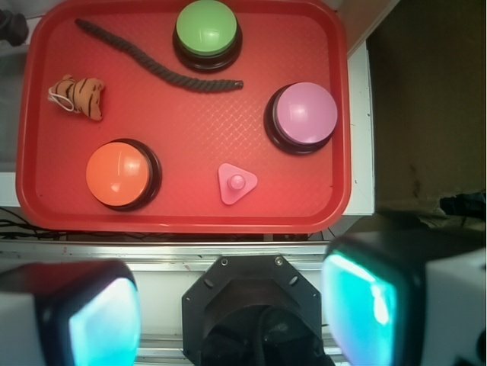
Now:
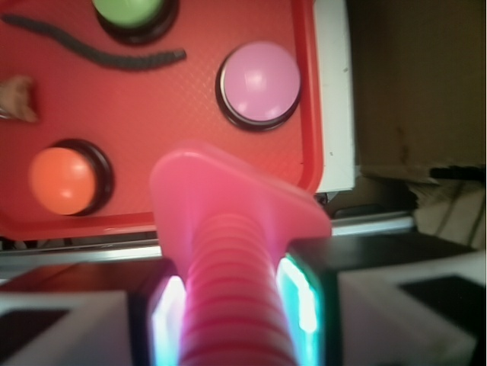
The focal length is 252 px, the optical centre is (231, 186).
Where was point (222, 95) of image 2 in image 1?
[272, 119]
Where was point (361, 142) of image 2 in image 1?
[379, 176]
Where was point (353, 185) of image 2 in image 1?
[373, 211]
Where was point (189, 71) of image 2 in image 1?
[243, 98]
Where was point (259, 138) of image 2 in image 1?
[296, 161]
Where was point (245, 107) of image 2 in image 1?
[289, 131]
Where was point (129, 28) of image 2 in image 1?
[202, 56]
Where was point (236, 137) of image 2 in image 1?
[276, 157]
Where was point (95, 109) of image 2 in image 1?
[156, 118]
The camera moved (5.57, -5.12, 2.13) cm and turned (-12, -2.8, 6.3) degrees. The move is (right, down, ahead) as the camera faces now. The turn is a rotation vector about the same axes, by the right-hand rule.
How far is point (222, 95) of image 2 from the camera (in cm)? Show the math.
Match in image 1: (272, 119)
Lens distortion: small
Without the rotation = (272, 119) rotated by (12, 2.8, -6.3) degrees = (277, 52)
Parallax in x = 277 - 222 = 55 px
Pixels from centre = 277 - 231 = 46 px
Depth = (focal length * move right - pixels from centre * move ahead) / parallax = (252 * 5.57 - 46 * 2.13) / 55 = (1403.64 - 97.98) / 55 = 1305.66 / 55 = 23.7 cm
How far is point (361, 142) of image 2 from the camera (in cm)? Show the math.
Match in image 1: (379, 176)
Lens distortion: small
Without the rotation = (379, 176) rotated by (12, 2.8, -6.3) degrees = (397, 102)
Parallax in y = 102 - 142 = -40 px
Pixels from centre = 102 - 186 = -84 px
Depth = (focal length * move down - pixels from centre * move ahead) / parallax = (252 * (-5.12) - (-84) * 2.13) / (-40) = (-1290.24 - (-178.92)) / (-40) = -1111.32 / (-40) = 27.8 cm
